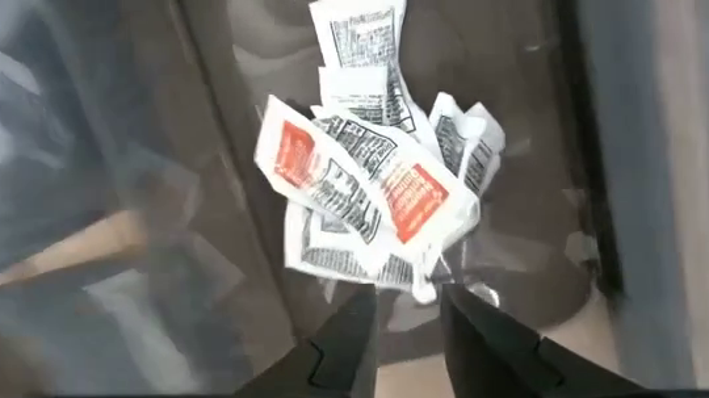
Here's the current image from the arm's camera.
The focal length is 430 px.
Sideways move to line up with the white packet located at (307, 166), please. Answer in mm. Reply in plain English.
The arm's lateral step to align the jaws with the white packet located at (307, 166) is 34 millimeters left.
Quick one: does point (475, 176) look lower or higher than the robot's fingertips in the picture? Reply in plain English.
Point (475, 176) is higher in the picture.
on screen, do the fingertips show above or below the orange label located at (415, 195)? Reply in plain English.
The fingertips appear below the orange label located at (415, 195) in the photo.
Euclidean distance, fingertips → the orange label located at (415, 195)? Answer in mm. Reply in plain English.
Measured at the fingertips, my distance to the orange label located at (415, 195) is 42 millimeters.
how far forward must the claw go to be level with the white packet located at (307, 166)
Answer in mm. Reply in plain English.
To be level with the white packet located at (307, 166), the gripper must still advance 45 millimeters.
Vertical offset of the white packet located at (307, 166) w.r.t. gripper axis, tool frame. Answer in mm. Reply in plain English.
Measured in the wrist cam image, the white packet located at (307, 166)'s vertical distance from the end effector's aim line is 27 millimeters up.
